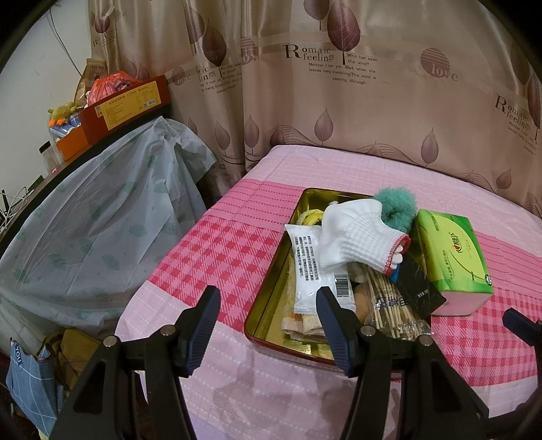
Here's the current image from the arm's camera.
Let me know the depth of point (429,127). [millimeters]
339 mm

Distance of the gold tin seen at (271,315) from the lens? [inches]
8.3 in

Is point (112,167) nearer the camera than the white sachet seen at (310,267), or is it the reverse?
the white sachet seen at (310,267)

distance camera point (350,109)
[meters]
0.416 m

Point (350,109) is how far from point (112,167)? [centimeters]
70.6 cm

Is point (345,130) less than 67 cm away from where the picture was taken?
yes

